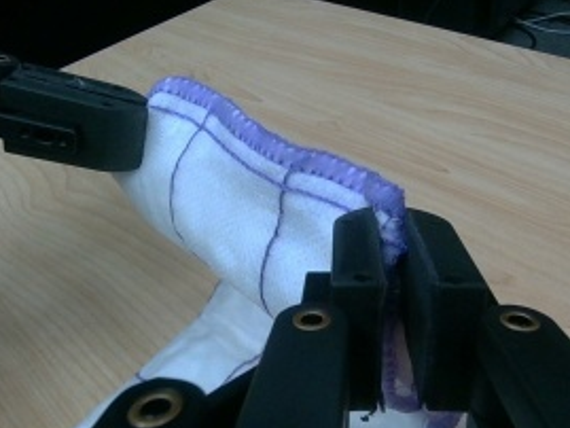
The surface at (240, 62) is how far from the camera? No need to be exact. Tell me briefly.
Answer: Roughly 461mm from the viewpoint.
Which lies at the greater depth: the surface at (321, 174) or the surface at (537, 109)? Tell me briefly.
Answer: I think the surface at (537, 109).
How far would I have to move to get from the surface at (109, 291) to the surface at (537, 109) in a straight line? No need to be exact. Tell me briefly.
Answer: Roughly 320mm in a straight line.
Find the depth of the surface at (429, 15). No need to be exact. Tell me briefly.
Answer: Somewhere near 1476mm.
Is the surface at (109, 291) nearer the camera than the surface at (234, 248), or is it the reverse? Tell me briefly.
Answer: That would be the surface at (234, 248).
Report the depth value at the surface at (357, 136). No need to be exact. Tell me briefly.
Answer: That's 341mm.
